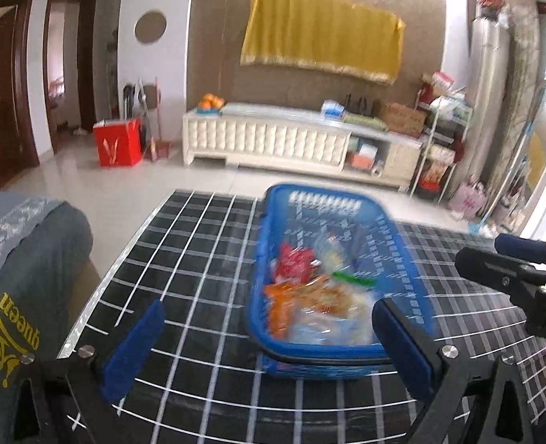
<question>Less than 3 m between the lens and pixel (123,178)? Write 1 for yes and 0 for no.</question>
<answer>1</answer>
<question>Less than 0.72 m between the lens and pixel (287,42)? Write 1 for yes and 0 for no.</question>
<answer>0</answer>
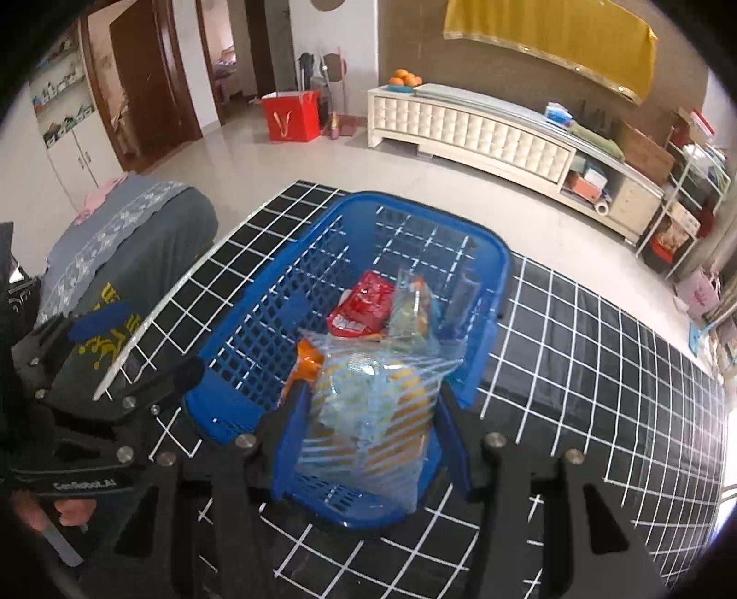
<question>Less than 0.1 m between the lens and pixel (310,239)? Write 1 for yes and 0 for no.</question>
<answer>0</answer>
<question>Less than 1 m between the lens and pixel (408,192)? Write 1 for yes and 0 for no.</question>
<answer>0</answer>
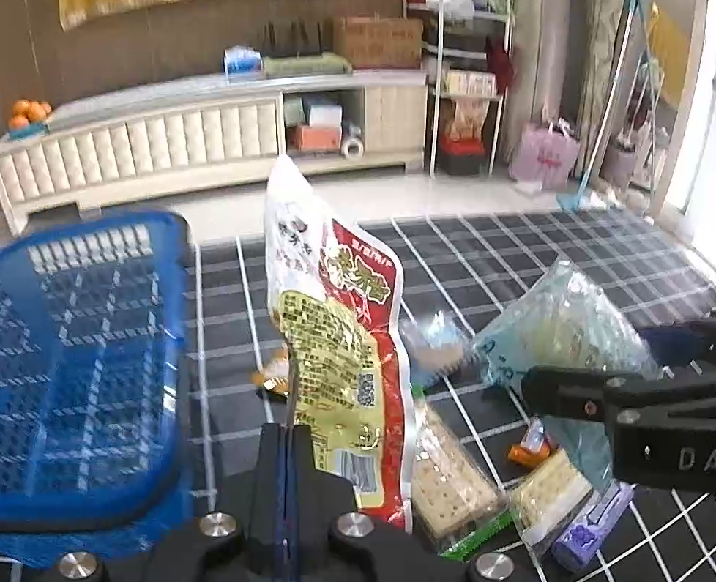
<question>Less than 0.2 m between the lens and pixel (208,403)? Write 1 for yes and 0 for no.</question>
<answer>0</answer>
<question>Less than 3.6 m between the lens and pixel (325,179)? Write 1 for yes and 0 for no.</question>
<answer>1</answer>
